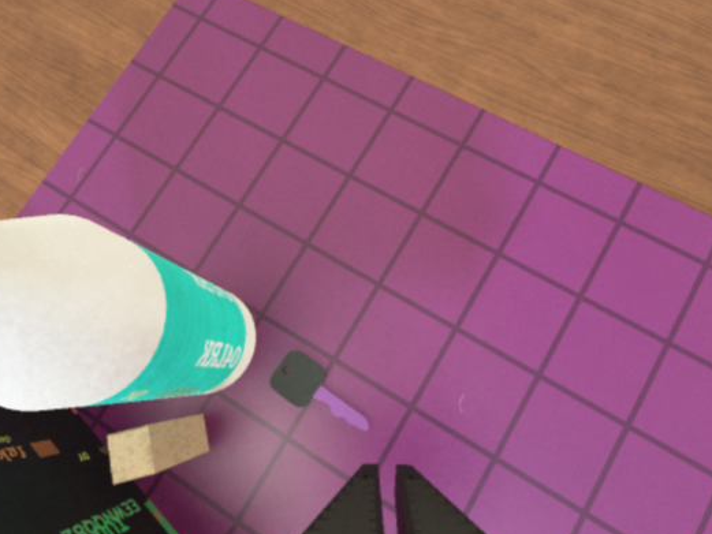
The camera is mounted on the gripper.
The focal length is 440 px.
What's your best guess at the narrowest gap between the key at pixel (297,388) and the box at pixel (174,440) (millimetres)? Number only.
37
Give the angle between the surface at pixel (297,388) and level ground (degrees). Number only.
0
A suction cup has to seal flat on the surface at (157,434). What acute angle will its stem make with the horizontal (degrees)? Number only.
0
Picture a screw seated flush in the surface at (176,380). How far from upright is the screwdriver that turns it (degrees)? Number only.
90
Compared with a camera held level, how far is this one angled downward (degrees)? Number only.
75
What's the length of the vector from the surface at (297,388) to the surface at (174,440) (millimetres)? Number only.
59
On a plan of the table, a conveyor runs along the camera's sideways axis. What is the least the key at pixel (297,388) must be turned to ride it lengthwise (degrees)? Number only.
35
